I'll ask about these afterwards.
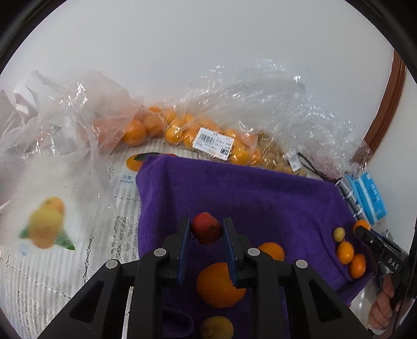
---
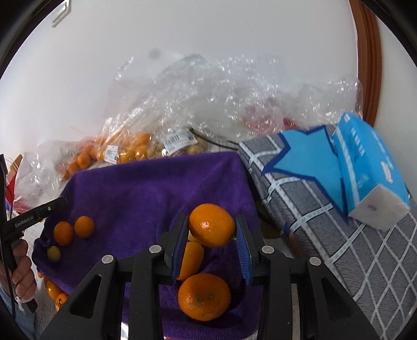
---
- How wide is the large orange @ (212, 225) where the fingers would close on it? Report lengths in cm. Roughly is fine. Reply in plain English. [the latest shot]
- My estimate is 3 centimetres.
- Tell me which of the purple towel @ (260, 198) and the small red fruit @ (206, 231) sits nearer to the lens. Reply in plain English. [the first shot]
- It looks like the small red fruit is nearer.
